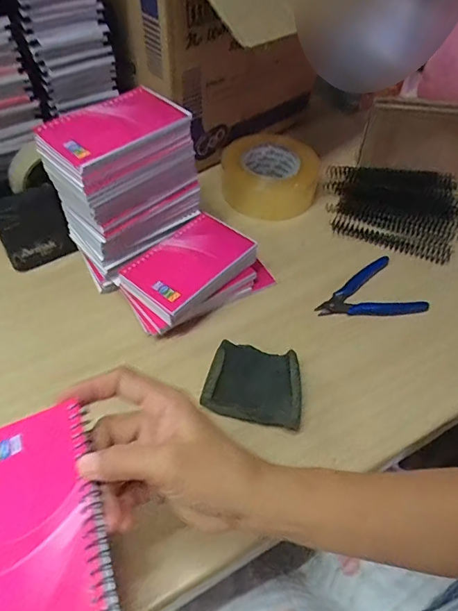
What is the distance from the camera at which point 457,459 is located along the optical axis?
1296 millimetres

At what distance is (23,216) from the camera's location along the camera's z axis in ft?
1.801

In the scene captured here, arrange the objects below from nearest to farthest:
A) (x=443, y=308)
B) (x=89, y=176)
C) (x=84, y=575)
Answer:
(x=84, y=575)
(x=89, y=176)
(x=443, y=308)

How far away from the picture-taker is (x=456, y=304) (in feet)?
1.884

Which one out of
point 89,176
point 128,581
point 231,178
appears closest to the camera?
point 128,581

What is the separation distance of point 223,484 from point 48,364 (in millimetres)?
311

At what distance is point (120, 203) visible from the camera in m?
0.478

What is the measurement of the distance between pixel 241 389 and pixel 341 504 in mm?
173

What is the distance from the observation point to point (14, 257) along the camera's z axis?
1.833ft

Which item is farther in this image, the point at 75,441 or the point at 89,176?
the point at 89,176

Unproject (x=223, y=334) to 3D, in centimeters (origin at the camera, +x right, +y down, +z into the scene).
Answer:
(-0.6, 3.1, 50.5)

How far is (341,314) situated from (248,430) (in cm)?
18.2

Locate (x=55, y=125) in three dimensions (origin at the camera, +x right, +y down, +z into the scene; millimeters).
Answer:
(-171, -177, 466)

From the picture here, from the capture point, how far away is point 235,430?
0.441m

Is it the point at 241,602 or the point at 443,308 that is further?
the point at 443,308

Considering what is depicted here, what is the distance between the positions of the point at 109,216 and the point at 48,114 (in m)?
0.214

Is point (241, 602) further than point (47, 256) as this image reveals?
No

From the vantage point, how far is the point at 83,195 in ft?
1.458

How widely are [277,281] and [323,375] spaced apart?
13.4 cm

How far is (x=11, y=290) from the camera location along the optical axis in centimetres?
56.1

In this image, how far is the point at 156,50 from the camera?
554 millimetres

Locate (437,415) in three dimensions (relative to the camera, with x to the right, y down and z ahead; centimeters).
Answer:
(20.7, 10.9, 47.1)

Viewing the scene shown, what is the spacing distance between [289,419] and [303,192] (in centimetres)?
33.1
